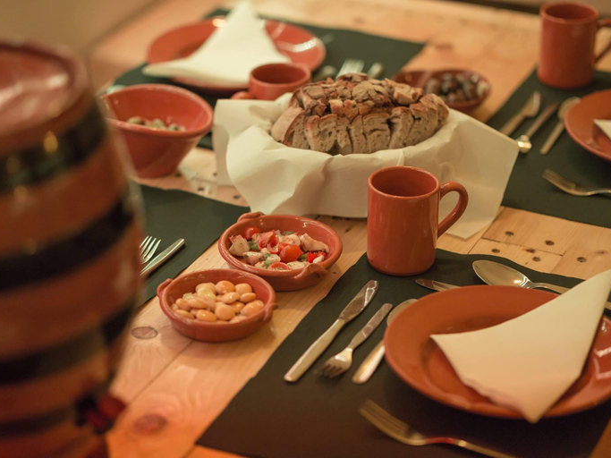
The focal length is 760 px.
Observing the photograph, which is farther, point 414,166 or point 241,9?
point 241,9

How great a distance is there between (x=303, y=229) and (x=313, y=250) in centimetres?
5

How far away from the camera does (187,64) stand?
5.05 ft

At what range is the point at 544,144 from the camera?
136 centimetres

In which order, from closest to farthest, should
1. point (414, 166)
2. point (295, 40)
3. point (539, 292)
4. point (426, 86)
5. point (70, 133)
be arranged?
point (70, 133), point (539, 292), point (414, 166), point (426, 86), point (295, 40)

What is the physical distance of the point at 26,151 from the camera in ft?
1.57

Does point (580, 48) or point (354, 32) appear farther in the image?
point (354, 32)

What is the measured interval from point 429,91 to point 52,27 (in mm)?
1675

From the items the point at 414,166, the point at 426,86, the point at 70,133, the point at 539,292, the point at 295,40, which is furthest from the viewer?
the point at 295,40

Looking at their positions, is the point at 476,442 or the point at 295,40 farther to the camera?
the point at 295,40

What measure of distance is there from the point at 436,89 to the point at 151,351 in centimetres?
80

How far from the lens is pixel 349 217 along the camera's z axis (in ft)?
3.80

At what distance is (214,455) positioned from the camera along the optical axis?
0.74 meters

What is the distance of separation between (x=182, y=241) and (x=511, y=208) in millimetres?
507

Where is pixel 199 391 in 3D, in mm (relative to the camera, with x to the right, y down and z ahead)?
(-114, 174, 818)

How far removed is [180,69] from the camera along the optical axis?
1.52m

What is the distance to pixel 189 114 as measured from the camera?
134cm

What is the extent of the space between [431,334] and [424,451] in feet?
0.50

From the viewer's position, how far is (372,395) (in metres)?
0.80

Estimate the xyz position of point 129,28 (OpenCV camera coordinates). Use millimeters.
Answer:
(-441, -503, 1908)

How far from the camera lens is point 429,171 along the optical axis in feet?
3.75

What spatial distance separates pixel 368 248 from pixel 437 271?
98 mm

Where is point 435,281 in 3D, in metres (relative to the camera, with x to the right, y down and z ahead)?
(0.17, 0.07, 0.99)
